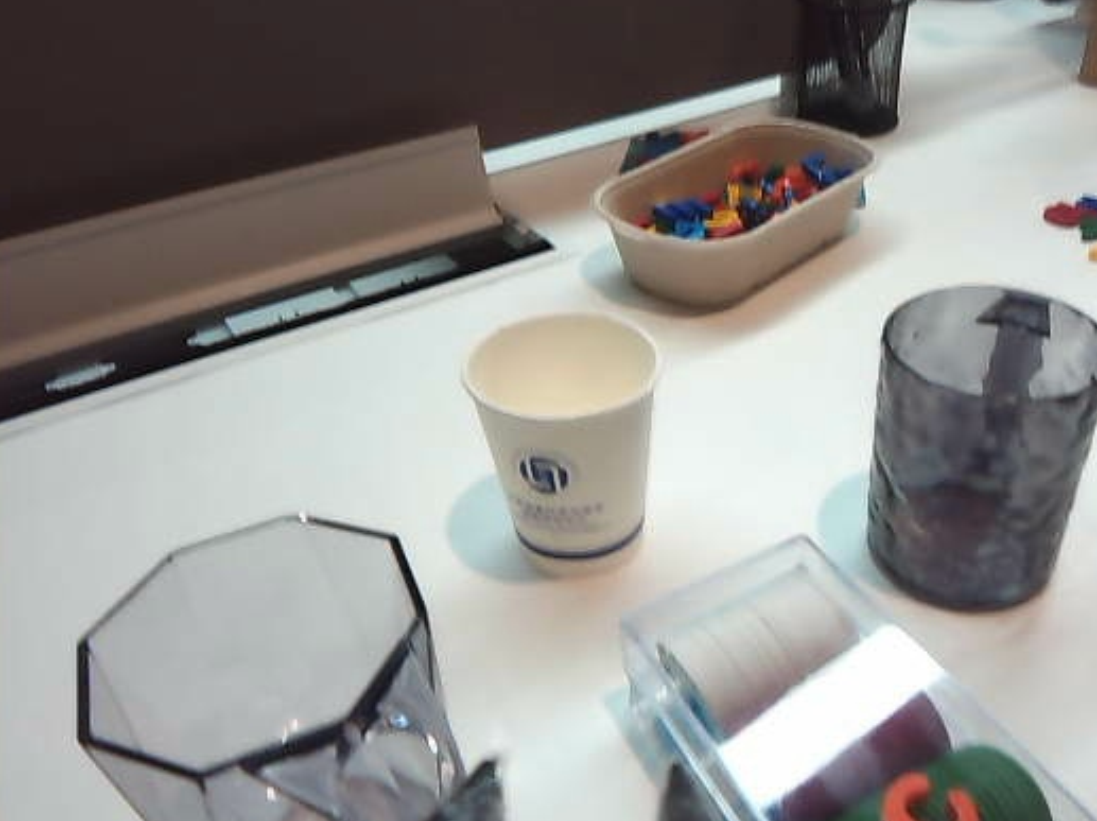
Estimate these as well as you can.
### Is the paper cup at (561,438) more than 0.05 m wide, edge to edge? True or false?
True.

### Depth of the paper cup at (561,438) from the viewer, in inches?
12.9 in.

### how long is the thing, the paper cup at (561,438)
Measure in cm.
9.5 cm.

